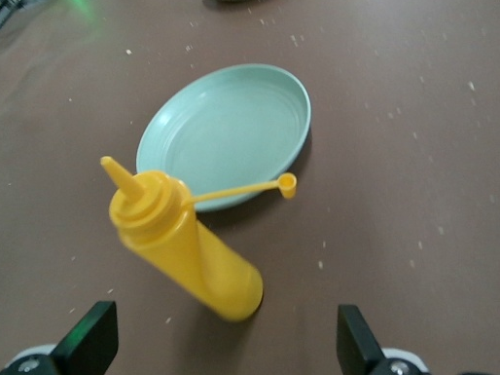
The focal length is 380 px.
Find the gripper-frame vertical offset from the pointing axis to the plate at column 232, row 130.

up: 7.9 centimeters

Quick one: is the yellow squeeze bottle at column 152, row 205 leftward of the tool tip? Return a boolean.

true

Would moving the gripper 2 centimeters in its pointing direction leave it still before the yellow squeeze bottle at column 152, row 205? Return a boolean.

true

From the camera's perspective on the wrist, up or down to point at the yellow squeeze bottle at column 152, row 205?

up

